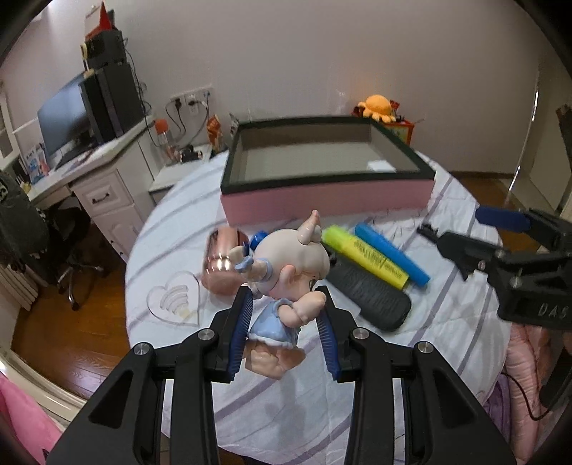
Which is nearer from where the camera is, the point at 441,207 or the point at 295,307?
the point at 295,307

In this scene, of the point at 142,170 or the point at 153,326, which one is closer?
the point at 153,326

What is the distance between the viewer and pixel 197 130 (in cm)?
108.1

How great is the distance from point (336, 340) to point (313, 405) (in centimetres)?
10.1

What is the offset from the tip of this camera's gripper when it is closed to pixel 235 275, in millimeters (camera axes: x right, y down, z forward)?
(-38, 0, 55)

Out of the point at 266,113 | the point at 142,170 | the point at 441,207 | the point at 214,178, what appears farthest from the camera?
the point at 266,113

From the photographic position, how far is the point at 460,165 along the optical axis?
143.5cm

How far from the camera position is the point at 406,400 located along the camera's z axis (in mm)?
51

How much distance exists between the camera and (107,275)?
3.595 feet

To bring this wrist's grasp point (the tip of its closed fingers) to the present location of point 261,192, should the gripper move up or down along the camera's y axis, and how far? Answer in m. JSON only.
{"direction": "up", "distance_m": 0.082}

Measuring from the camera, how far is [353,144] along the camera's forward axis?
406 mm

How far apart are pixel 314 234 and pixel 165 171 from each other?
1.14 m

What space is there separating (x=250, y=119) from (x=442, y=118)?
138.5cm

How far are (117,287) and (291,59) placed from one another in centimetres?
161.2

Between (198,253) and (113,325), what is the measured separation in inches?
44.47

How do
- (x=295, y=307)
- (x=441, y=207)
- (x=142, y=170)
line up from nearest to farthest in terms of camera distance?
(x=295, y=307), (x=441, y=207), (x=142, y=170)

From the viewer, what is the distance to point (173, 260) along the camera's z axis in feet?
0.77

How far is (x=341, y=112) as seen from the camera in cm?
102.7

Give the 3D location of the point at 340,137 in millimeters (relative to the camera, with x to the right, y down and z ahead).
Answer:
(123, -201, 413)

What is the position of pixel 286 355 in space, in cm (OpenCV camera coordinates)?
(0.2, 5.3, 8.8)

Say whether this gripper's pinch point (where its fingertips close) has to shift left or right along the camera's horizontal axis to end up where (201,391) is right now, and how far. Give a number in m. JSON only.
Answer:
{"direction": "left", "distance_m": 0.023}

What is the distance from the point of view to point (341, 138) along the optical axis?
16.29 inches

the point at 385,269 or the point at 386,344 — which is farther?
the point at 385,269

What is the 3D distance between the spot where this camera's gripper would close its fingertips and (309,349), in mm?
69

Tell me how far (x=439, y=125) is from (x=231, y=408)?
186.6 cm

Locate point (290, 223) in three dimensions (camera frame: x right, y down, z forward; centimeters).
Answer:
(1.2, -1.5, 26.7)

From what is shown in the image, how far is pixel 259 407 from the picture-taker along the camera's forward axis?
0.419 ft
